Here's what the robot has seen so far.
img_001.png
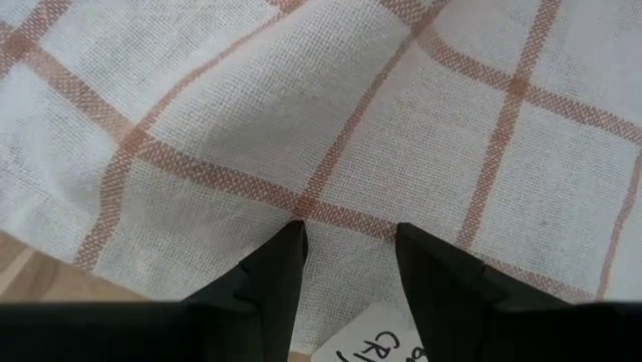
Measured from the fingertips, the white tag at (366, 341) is 3.6 centimetres away.
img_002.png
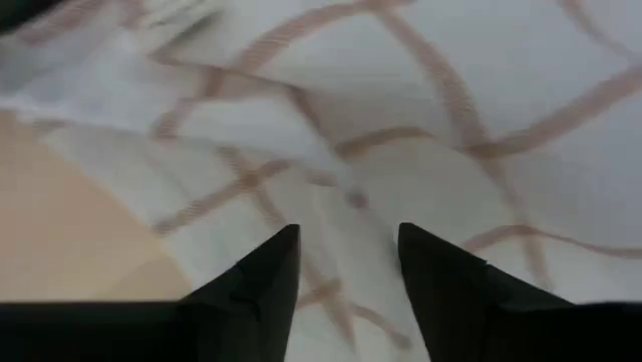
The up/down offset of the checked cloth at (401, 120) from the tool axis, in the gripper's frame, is 3.5 centimetres up.
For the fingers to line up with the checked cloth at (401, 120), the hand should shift 2.1 centimetres to the right.
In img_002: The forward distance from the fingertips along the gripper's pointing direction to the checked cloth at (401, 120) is 3.5 centimetres.
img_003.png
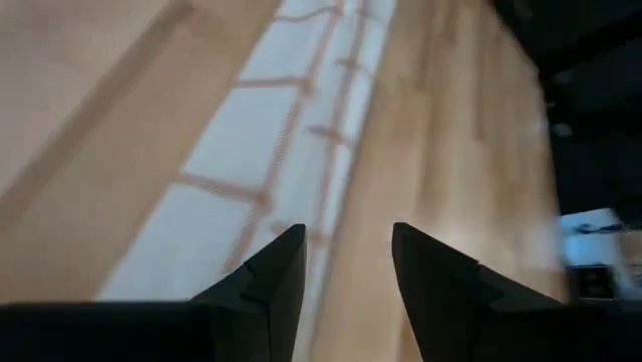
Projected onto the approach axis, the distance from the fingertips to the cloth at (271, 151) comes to 8.5 centimetres.
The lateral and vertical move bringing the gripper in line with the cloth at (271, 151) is 4.1 centimetres to the left and 1.0 centimetres up.
